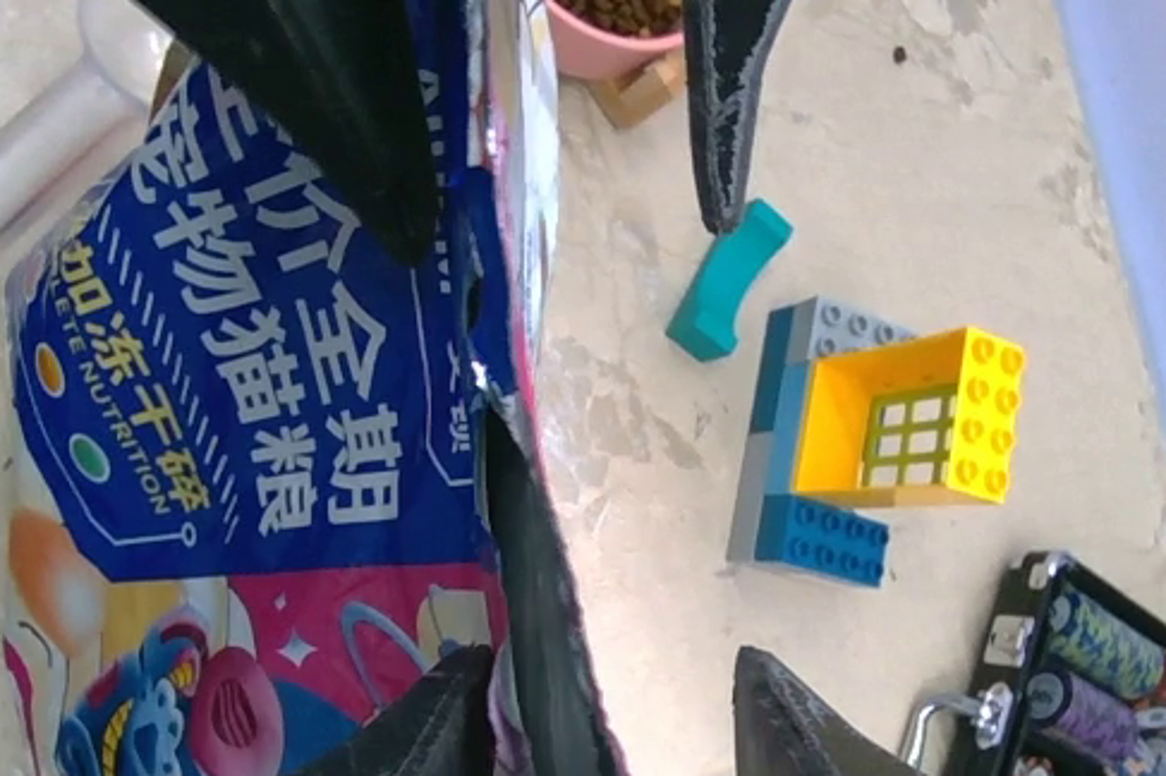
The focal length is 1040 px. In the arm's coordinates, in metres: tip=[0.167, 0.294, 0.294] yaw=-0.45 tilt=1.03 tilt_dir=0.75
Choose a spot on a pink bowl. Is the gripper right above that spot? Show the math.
Pink bowl: at (599, 56)
Going straight down, the gripper lands at: (232, 686)
Error right in the picture ≈ 0.122 m
Error up in the picture ≈ 0.256 m
Picture right, in the arm's axes = (cos(yaw), sin(yaw)) = (cos(-0.45), sin(-0.45)) = (0.900, -0.435)
Picture up, in the arm's axes = (-sin(yaw), cos(yaw)) = (0.435, 0.900)
Move = error right × picture right + error up × picture up = 0.122 × (0.900, -0.435) + 0.256 × (0.435, 0.900) = (0.221, 0.177) m
Target = tip + move = (0.167, 0.294) + (0.221, 0.177) = (0.388, 0.471) m
Length of the move = √(0.221² + 0.177²) = 0.283 m
Lined up (within 0.02 m)? 0.283 ≥ 0.02, so no
